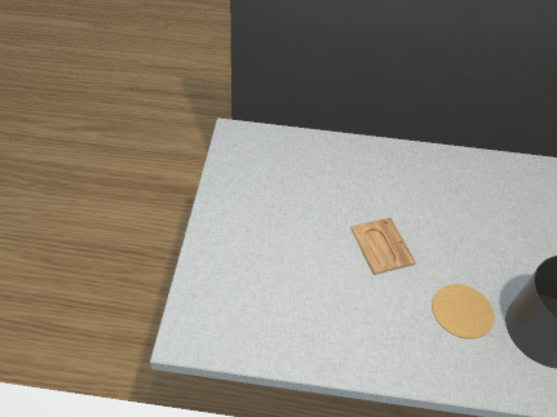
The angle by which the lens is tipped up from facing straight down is 40 deg.
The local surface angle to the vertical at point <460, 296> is 90 deg.
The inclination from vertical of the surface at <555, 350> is 1 deg.
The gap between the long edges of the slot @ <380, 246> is 3.5 centimetres.
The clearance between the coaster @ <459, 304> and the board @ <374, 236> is 5.9 centimetres.
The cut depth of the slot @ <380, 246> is 0.7 centimetres.
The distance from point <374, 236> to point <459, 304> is 18.1 centimetres.
